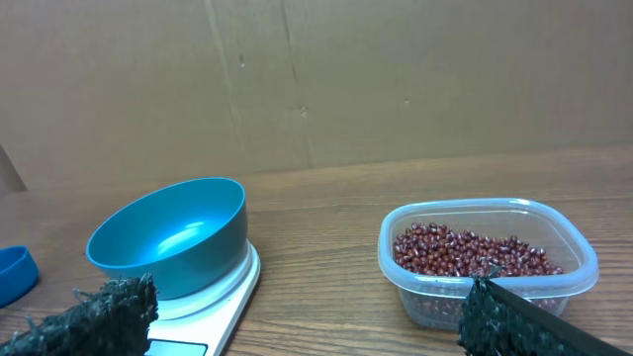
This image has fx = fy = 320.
### can u tell if the blue bowl @ 172,237 is left or right of gripper
Reply in plain English.
Left for the blue bowl @ 172,237.

### how much to move the arm left or right and up or down so it lines up with the white scale @ 192,329
Reply in plain English.
Shift 4.6 inches left and 7.3 inches down.

### Along the approach direction, how far is the white scale @ 192,329 past the fingertips? Reply in plain English.
5.6 inches or so.

